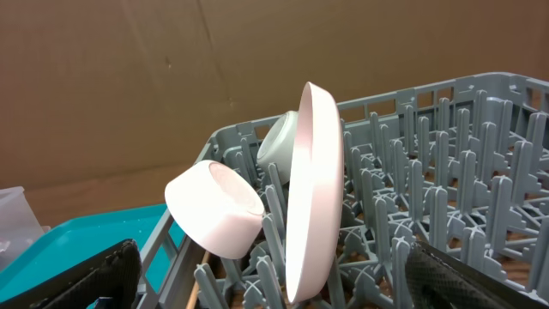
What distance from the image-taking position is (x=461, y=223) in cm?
28.8

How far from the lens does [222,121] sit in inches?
24.66

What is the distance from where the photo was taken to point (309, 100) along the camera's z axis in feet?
0.841

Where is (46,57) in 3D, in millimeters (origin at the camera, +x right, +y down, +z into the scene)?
(-488, -209, 597)

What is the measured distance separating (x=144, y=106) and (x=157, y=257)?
374 mm

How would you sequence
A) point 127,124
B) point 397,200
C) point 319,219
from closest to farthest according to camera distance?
point 319,219 → point 397,200 → point 127,124

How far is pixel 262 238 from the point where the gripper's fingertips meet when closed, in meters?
0.258

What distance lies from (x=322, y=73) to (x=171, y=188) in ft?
1.304

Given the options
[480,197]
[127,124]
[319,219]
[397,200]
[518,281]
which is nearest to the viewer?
[319,219]

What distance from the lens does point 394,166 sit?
0.363m

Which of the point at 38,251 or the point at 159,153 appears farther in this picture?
the point at 159,153

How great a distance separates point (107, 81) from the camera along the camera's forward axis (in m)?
0.609

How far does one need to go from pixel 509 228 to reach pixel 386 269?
0.129 meters

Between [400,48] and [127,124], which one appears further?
[127,124]

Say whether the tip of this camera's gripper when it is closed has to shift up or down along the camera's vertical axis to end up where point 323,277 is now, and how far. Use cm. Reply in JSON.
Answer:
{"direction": "down", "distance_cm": 5.5}

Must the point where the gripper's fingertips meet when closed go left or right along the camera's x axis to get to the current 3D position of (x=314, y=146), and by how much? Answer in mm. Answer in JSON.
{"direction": "right", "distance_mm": 29}

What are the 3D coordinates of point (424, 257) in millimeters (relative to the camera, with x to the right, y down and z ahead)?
(46, 32, 84)

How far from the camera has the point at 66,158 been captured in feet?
2.367

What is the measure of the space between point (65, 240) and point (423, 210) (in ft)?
1.863

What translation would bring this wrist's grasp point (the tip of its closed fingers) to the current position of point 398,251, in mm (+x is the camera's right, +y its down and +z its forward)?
(101, 43, 125)

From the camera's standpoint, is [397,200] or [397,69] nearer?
[397,200]

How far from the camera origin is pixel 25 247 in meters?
0.473

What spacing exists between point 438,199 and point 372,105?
0.279m

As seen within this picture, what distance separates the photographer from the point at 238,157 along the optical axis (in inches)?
19.98

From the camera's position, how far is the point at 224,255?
0.858ft

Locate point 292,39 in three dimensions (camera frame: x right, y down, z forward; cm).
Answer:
(3.8, -22.0, 53.4)

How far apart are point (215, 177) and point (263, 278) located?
0.364 feet
